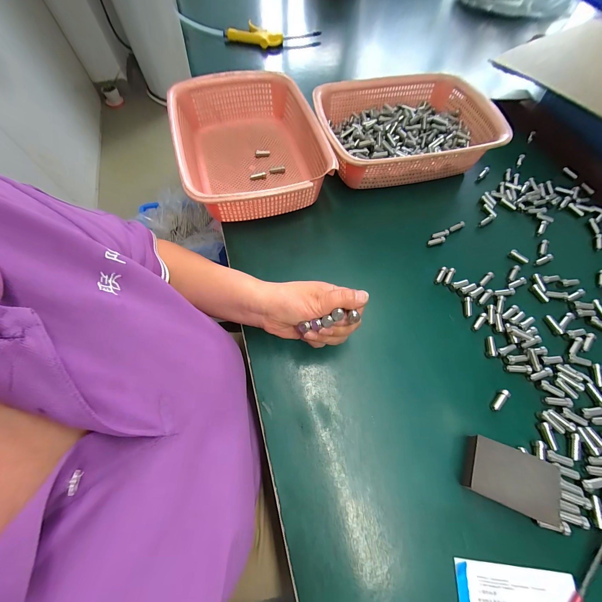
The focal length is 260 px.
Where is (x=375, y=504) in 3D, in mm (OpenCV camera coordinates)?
(75, 204, 262)

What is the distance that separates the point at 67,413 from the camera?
0.469 feet

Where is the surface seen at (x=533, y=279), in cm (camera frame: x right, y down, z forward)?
(32.8, -3.1, 37.0)

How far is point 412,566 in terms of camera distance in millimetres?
243

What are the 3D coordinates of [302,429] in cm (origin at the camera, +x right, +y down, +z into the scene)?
(0.1, 14.1, 28.7)

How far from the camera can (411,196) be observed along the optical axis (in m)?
0.453

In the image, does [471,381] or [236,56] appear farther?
[236,56]

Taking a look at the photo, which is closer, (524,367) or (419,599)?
(419,599)

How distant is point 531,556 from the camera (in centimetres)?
24.4

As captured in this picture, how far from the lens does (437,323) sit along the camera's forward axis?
0.347m

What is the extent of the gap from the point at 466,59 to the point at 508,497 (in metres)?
1.272

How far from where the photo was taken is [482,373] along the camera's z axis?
320 millimetres

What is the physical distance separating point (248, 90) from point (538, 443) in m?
0.683

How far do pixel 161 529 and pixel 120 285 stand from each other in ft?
0.561

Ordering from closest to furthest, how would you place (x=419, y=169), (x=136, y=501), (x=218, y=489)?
1. (x=136, y=501)
2. (x=218, y=489)
3. (x=419, y=169)

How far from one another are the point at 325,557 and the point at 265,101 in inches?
26.95

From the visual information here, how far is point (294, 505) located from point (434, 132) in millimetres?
588

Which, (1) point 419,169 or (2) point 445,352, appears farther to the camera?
(1) point 419,169

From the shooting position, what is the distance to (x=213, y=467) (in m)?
0.207

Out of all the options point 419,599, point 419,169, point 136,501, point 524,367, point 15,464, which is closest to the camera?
point 15,464

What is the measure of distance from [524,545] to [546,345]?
0.215 metres

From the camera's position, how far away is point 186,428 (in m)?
0.203

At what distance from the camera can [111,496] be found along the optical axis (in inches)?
6.23
